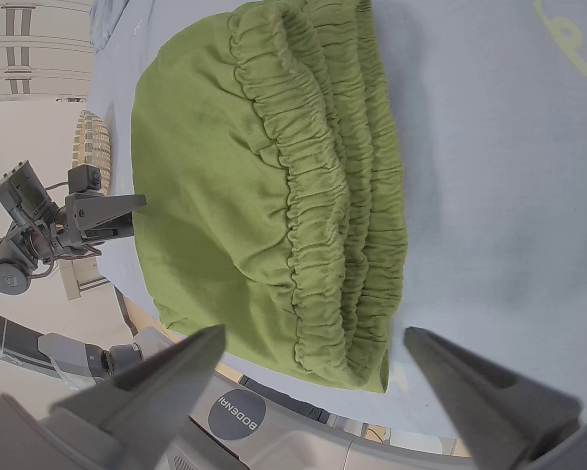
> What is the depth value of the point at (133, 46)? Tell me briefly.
The depth is 319 millimetres.
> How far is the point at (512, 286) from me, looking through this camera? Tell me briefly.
It's about 77 millimetres away.
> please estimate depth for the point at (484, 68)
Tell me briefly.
The depth is 66 millimetres.
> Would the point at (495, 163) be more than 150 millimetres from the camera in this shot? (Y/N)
N
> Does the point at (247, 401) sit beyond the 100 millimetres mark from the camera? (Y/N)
Y
